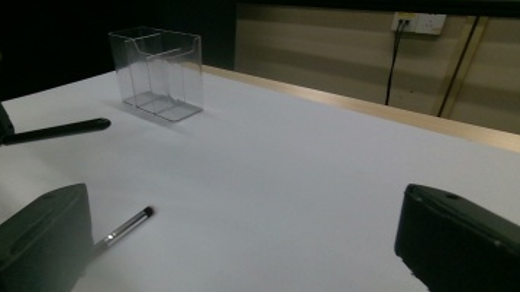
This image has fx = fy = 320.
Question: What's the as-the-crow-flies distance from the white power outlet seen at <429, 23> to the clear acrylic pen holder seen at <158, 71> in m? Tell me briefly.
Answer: ~1.262 m

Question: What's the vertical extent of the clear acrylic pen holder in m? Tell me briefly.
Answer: Its top is 0.097 m up.

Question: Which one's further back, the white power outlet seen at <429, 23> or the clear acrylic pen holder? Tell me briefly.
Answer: The white power outlet is further.

